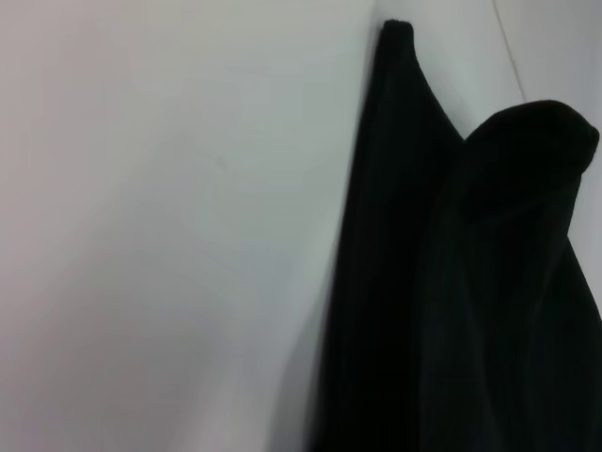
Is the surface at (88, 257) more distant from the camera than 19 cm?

Nope

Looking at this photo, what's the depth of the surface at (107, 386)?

Roughly 12.5 cm

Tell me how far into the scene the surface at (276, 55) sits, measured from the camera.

Roughly 17.9 cm

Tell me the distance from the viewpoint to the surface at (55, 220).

Roughly 11.7 cm

